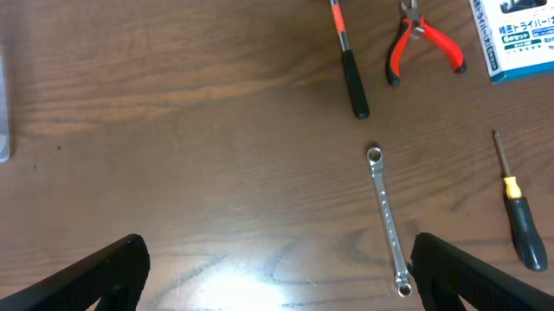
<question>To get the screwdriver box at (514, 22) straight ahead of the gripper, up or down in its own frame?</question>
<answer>up</answer>
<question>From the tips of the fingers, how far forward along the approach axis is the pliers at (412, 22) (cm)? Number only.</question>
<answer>29.3</answer>
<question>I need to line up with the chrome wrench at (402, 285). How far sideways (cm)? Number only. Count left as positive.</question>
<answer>-14.0</answer>
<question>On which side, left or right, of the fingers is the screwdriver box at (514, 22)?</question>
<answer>right</answer>
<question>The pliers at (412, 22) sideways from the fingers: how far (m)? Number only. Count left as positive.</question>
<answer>-0.161</answer>
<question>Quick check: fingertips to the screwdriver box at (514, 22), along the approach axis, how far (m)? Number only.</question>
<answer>0.271</answer>
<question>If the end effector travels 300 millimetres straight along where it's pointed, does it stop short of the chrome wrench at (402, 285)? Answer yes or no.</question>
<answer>no</answer>
